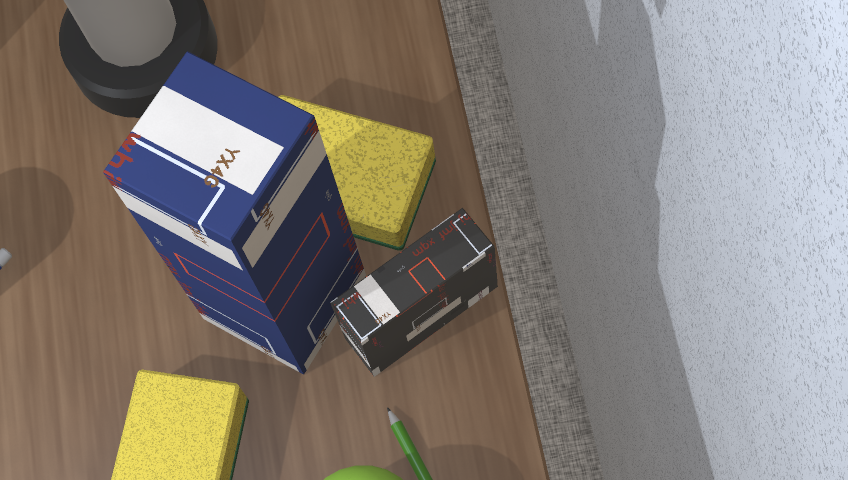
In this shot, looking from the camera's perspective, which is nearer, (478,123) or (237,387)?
(237,387)

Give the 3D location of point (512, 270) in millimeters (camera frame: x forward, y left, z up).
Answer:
(1750, -106, -36)

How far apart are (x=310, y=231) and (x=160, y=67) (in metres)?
0.211

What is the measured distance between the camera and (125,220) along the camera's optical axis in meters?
0.904

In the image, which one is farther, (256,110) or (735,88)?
(256,110)

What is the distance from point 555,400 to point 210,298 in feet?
3.068

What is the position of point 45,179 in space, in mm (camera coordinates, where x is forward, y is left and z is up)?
(919, 237, 38)

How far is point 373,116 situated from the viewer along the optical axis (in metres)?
0.918

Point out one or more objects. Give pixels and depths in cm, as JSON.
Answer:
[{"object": "box", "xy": [417, 292], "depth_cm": 80.0}]

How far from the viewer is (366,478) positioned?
30.65 inches

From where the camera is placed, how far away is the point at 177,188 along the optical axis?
2.189ft

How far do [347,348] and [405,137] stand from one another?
130 millimetres

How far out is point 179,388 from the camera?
828mm

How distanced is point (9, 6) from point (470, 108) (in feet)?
3.039

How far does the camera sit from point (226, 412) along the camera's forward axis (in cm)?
82.1

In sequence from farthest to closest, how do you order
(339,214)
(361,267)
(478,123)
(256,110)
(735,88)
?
1. (478,123)
2. (361,267)
3. (339,214)
4. (256,110)
5. (735,88)

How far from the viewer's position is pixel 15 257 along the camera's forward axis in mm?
901

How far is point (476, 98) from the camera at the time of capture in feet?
6.023
